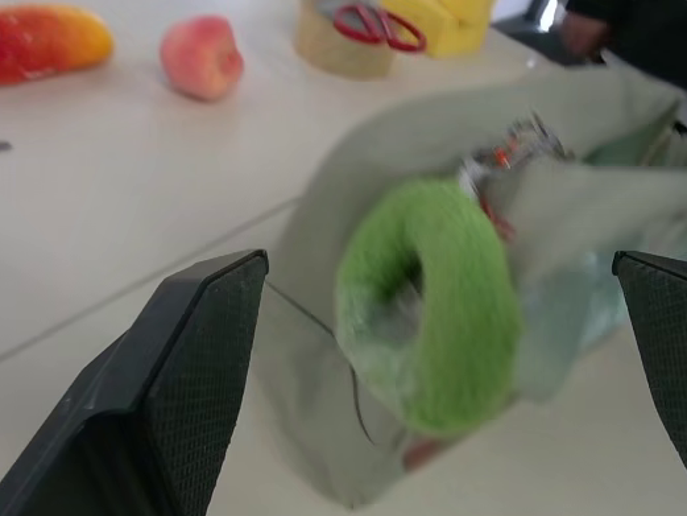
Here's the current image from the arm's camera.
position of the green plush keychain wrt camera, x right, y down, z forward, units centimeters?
(1.0, 3.1, 11.2)

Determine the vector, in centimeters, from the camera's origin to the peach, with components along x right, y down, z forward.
(-13.8, -12.3, 37.0)

